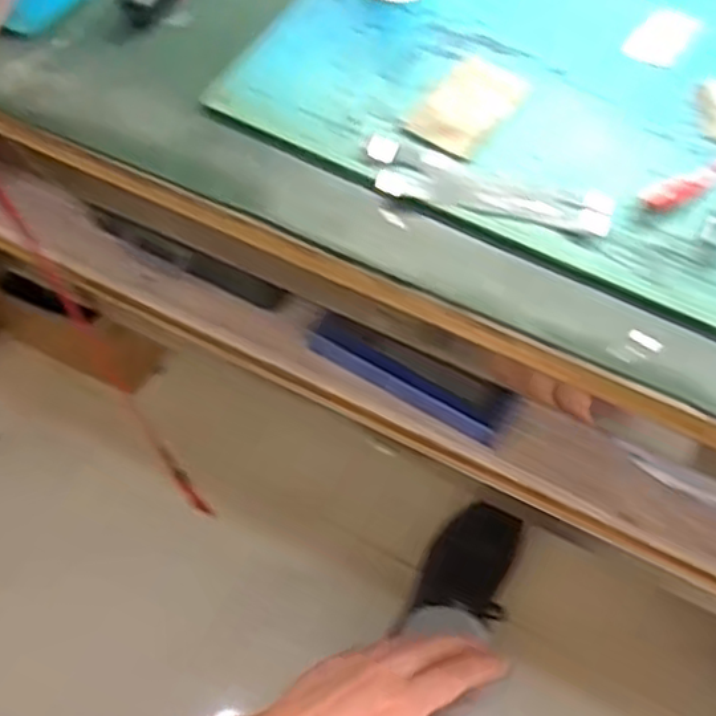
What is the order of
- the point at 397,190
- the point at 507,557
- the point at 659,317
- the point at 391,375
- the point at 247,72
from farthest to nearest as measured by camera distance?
the point at 507,557 → the point at 391,375 → the point at 247,72 → the point at 397,190 → the point at 659,317

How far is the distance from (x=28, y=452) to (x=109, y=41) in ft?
2.865

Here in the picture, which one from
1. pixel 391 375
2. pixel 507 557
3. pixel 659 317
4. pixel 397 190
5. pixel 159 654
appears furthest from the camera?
pixel 159 654

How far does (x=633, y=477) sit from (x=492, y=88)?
0.720 ft

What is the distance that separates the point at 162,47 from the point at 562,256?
0.768ft

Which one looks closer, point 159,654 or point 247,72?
point 247,72

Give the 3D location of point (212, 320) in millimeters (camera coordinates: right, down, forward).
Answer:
(-91, -24, 534)

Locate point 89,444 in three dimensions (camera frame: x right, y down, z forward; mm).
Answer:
(-378, 124, 1198)

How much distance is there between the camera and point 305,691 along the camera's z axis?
0.477 metres

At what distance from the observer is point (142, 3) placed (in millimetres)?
440

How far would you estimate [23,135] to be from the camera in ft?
1.369

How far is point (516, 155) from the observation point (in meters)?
0.378

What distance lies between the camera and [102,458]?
1194mm

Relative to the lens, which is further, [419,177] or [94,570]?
[94,570]

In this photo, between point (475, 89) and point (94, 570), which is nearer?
point (475, 89)

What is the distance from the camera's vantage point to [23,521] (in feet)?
3.865

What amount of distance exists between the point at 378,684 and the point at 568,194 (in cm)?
30.2

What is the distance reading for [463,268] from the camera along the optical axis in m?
0.352

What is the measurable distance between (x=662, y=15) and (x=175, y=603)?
0.975 meters

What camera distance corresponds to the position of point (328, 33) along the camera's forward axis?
16.71 inches

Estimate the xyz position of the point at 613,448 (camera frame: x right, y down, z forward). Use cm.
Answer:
(14.2, 5.0, 44.6)

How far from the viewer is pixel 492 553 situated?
94.0cm

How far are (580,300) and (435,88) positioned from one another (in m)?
0.137
